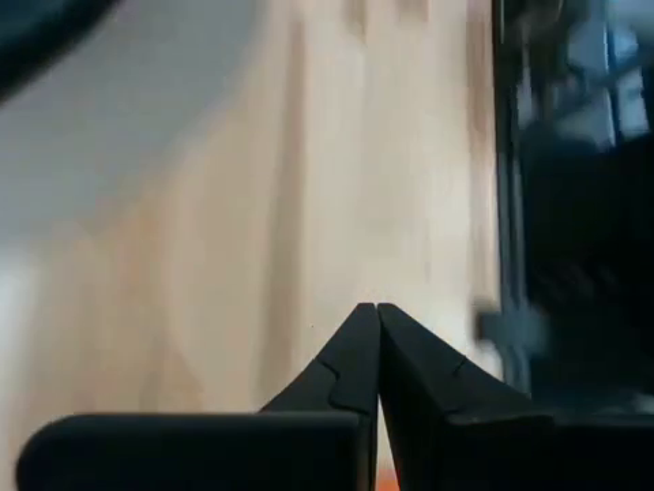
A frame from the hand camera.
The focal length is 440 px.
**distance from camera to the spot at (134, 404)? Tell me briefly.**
The distance from the camera to the spot at (134, 404) is 17.4 cm.

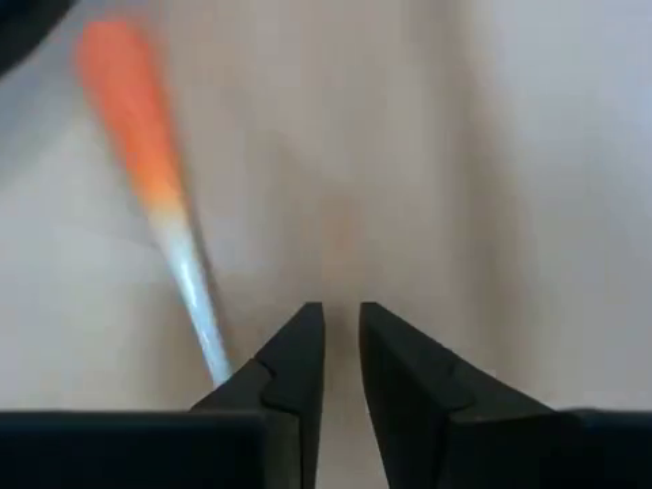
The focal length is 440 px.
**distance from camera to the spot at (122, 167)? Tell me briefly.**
The distance from the camera to the spot at (122, 167) is 11.9 cm.

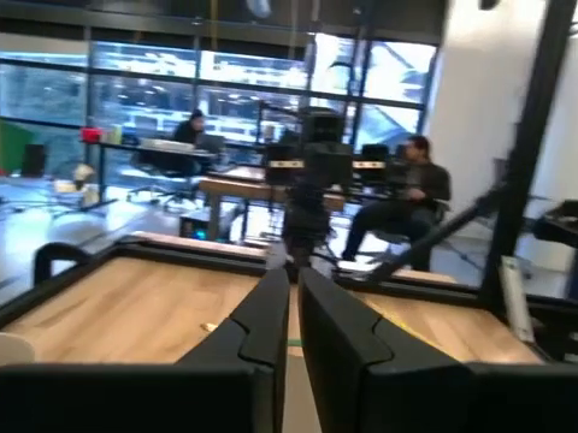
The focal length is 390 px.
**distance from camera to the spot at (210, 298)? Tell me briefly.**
The distance from the camera to the spot at (210, 298) is 63.8 cm.

